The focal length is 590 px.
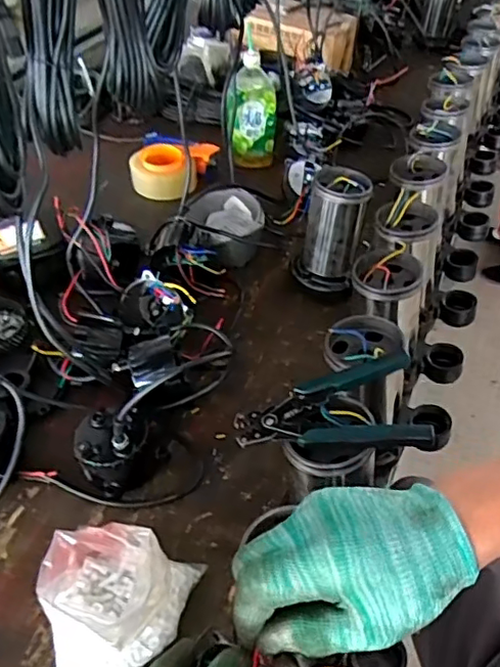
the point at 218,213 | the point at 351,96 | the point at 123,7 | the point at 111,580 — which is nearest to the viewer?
the point at 111,580

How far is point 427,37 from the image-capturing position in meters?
1.661

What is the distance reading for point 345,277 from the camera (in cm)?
93.5

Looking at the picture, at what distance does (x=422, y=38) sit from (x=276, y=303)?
3.688ft

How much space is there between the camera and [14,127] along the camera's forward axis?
1.832 feet

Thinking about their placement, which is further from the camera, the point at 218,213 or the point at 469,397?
the point at 469,397

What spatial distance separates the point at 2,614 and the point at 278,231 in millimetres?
726

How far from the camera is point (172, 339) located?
801 mm

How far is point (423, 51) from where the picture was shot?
1671 millimetres

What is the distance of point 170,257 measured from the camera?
0.930 metres

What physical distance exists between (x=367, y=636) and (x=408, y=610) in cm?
2.6

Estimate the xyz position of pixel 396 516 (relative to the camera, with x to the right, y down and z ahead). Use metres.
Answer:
(0.082, 0.102, 0.318)

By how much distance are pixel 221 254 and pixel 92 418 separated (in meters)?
0.375

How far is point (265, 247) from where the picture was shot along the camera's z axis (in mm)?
999

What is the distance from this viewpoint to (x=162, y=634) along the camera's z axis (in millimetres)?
559

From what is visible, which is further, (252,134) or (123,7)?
(252,134)

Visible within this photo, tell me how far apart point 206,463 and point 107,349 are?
0.198m

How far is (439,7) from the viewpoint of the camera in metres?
1.610

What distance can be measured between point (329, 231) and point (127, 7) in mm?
376

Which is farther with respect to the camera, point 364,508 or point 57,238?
point 57,238

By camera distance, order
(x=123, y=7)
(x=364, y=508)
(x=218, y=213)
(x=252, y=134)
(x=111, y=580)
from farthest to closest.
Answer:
(x=252, y=134) > (x=218, y=213) > (x=123, y=7) > (x=111, y=580) > (x=364, y=508)

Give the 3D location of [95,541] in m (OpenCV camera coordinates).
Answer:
(-0.153, 0.211, 0.606)

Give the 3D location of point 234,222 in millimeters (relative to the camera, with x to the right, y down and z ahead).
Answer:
(-23, -193, 1064)
